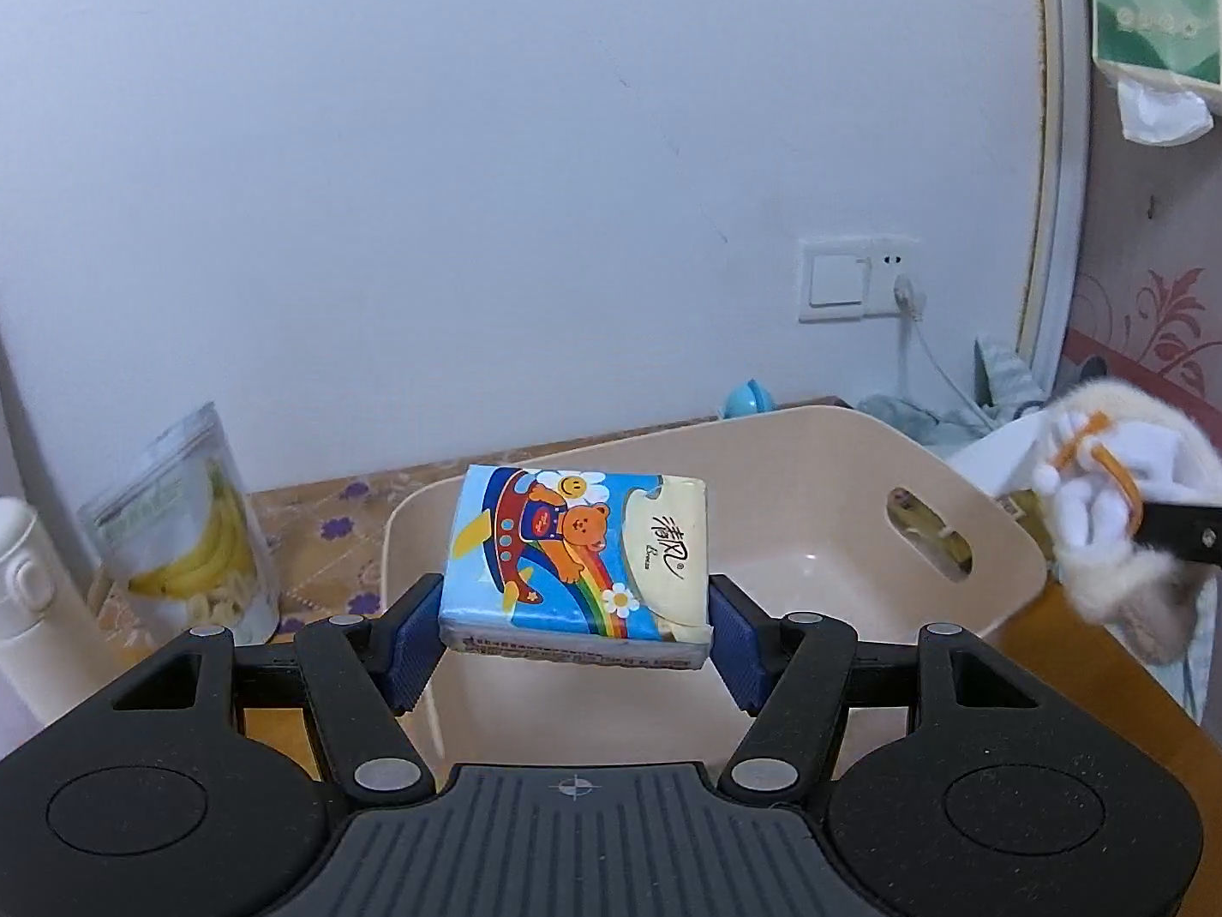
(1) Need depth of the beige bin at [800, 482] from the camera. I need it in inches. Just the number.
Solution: 16.0
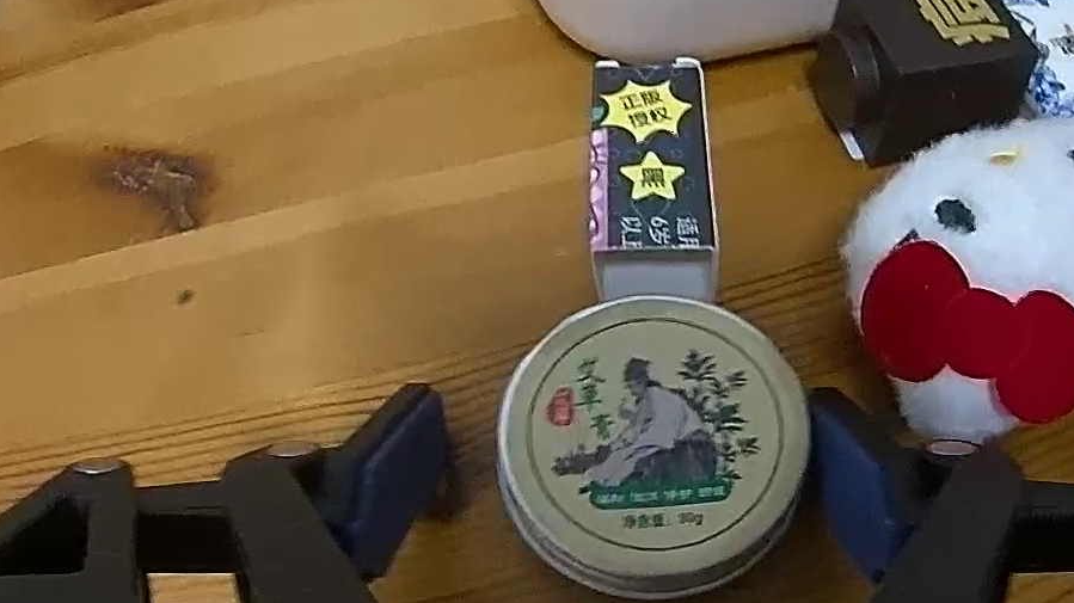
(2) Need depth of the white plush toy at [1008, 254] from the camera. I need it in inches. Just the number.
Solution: 5.3
